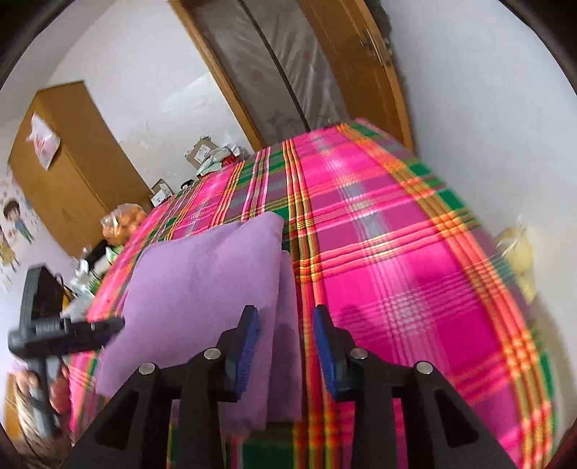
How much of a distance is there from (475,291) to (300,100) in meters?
1.906

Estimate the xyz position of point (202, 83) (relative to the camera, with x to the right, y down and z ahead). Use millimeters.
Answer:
(-583, -1191, 1126)

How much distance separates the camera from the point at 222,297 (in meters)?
0.162

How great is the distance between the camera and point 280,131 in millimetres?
1683

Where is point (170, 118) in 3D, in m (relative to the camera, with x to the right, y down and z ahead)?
(-0.863, -1.006, 1.259)

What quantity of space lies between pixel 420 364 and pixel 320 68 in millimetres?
2010

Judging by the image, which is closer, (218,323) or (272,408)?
(272,408)

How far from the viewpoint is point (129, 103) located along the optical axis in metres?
1.082

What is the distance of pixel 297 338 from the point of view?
152mm

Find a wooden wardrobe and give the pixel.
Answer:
(61, 173)

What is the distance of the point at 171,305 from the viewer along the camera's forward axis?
0.170 meters

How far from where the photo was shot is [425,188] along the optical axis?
0.211 metres

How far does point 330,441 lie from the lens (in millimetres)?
96

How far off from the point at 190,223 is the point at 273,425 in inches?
15.17

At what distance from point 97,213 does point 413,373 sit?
1678 mm

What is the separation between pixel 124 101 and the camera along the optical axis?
1.055 m

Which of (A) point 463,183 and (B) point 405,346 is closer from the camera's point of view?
(B) point 405,346

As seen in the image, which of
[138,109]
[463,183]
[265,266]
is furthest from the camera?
[138,109]
